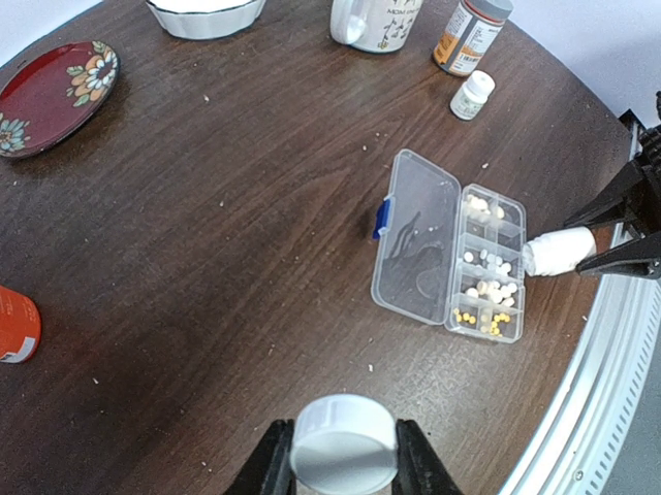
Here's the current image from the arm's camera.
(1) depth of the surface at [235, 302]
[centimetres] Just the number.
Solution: 23.0
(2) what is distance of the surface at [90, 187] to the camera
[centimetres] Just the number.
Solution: 23.2
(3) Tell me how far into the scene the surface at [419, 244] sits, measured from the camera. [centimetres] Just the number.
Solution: 26.4
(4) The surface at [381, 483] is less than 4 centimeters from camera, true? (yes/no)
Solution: no
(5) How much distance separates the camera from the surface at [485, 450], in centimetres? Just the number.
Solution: 22.7
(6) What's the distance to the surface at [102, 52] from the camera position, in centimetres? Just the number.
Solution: 26.1
